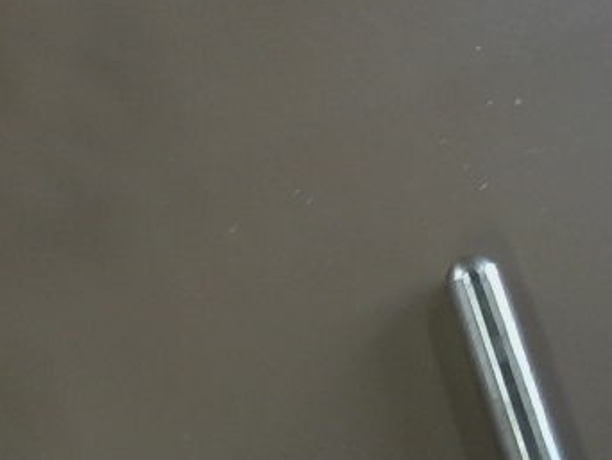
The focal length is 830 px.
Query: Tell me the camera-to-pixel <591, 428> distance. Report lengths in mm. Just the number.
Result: 343
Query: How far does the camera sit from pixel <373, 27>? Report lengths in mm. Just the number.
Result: 376
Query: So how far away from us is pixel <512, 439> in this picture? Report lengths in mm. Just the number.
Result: 328
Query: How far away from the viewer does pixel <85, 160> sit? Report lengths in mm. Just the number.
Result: 364
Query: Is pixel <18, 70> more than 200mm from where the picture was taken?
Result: Yes.
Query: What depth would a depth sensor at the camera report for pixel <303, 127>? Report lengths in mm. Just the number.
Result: 367
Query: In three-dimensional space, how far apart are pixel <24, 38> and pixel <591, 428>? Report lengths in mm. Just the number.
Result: 298
